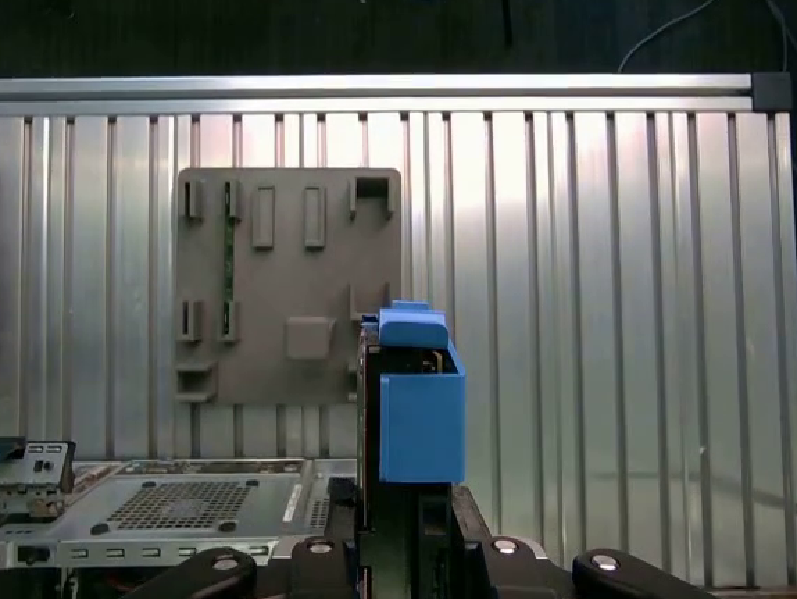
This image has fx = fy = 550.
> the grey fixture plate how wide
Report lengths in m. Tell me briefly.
Best guess: 0.208 meters.
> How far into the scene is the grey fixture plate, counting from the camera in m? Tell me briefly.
Approximately 0.504 meters.
